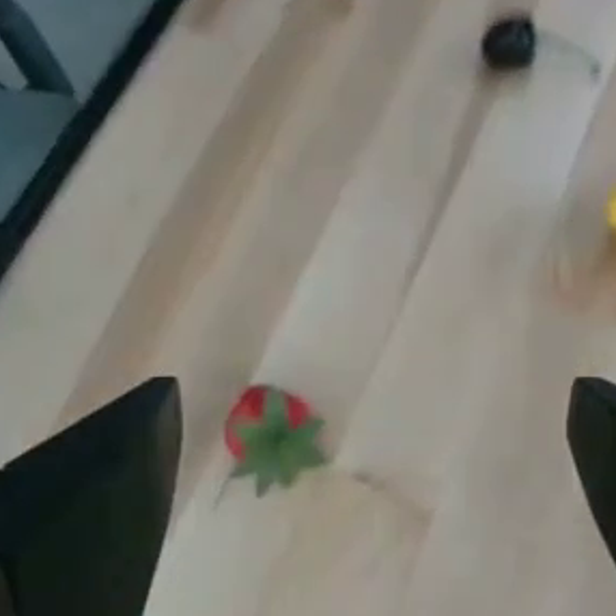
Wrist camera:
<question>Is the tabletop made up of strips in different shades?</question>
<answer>Yes, it is.</answer>
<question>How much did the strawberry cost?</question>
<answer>I can't tell its price from the photo.</answer>
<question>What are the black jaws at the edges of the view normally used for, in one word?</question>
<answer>Gripping</answer>
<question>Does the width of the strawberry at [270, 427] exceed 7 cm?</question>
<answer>No.</answer>
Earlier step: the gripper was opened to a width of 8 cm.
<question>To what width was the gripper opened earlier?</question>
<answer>The gripper was opened to 8 cm.</answer>
